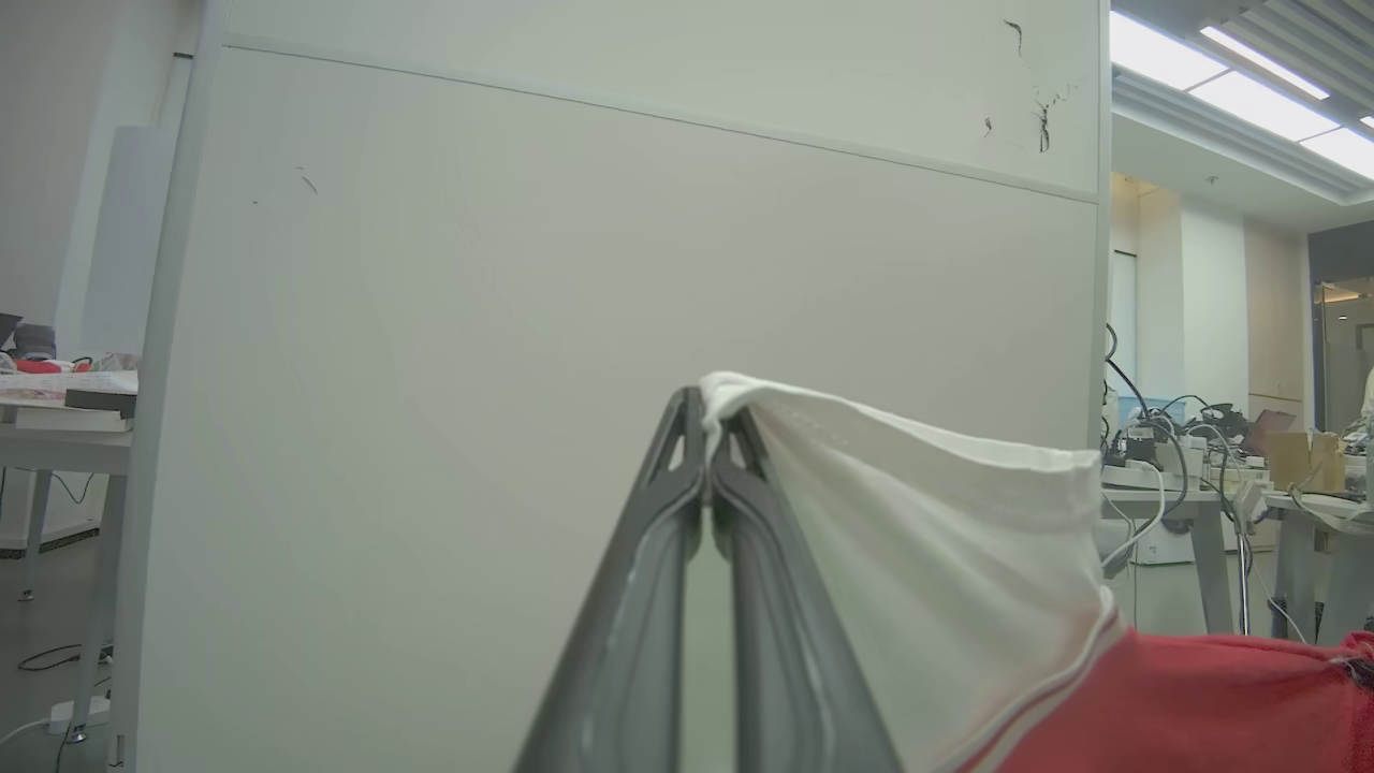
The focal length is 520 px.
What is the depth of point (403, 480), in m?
0.593
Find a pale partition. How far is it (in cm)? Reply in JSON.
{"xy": [537, 321], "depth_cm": 63.8}
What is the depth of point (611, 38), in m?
0.682
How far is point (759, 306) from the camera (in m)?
0.704
